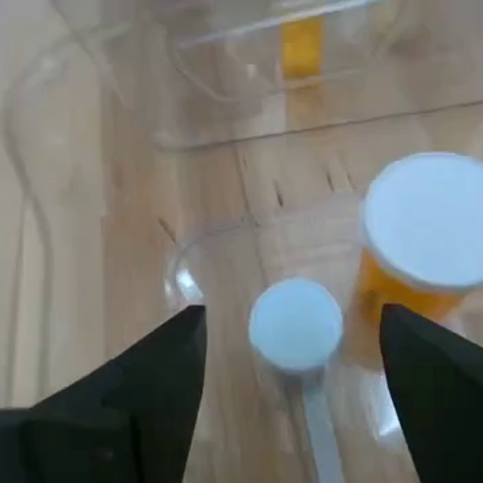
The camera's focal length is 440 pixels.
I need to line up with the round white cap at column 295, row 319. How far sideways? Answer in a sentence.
To be in line with the round white cap at column 295, row 319, the fingertips should slide 0.6 cm to the right.
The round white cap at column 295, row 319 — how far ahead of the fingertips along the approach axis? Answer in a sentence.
Ignoring sideways offset, the round white cap at column 295, row 319 is ahead of the fingertips along the approach axis by 2.5 cm.
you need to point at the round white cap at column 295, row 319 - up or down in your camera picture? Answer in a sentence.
In my own camera frame, to point at the round white cap at column 295, row 319 I have to go down.
